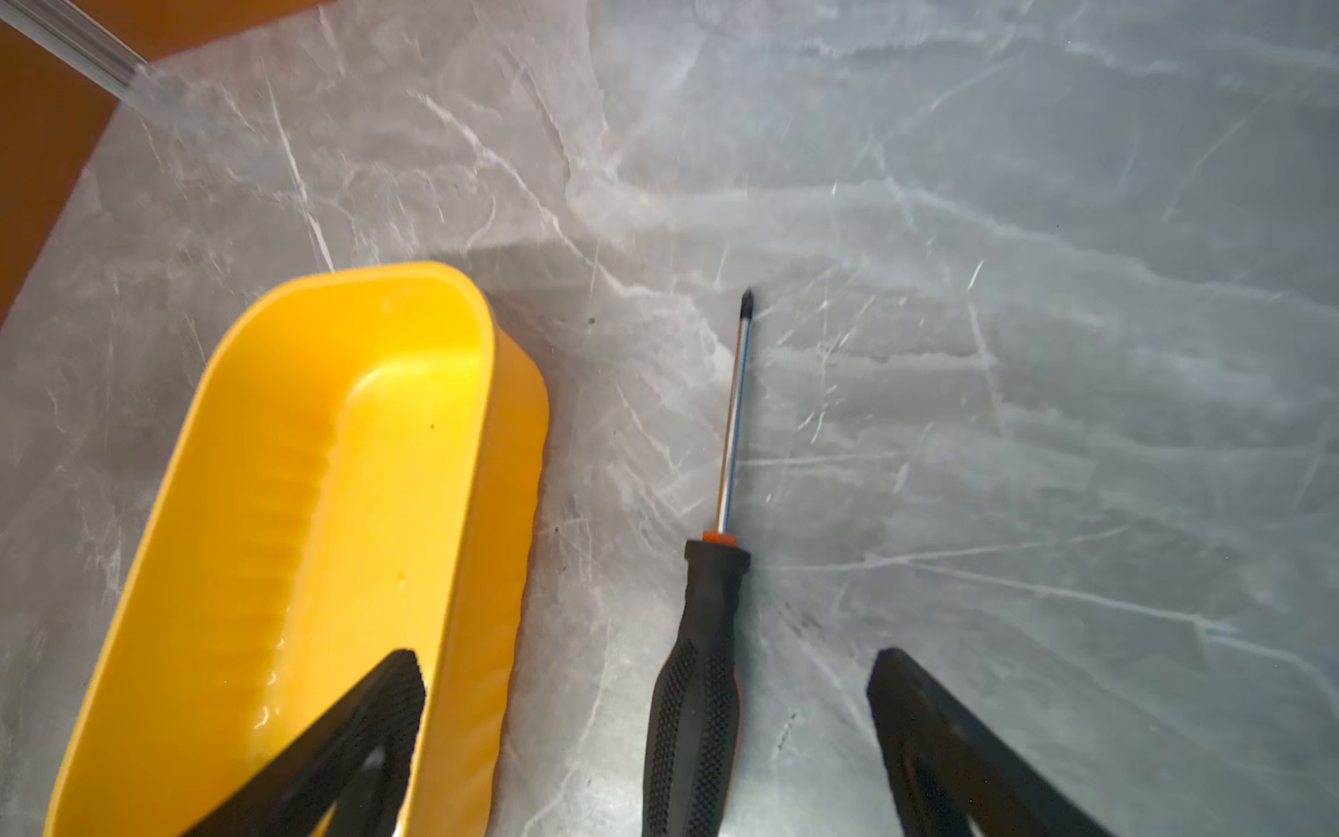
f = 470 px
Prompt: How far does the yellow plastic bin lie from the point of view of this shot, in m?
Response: 0.258 m or so.

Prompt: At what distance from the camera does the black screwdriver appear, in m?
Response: I'd estimate 0.150 m.

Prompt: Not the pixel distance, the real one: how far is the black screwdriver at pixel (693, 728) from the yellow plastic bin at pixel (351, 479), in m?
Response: I get 0.217 m.

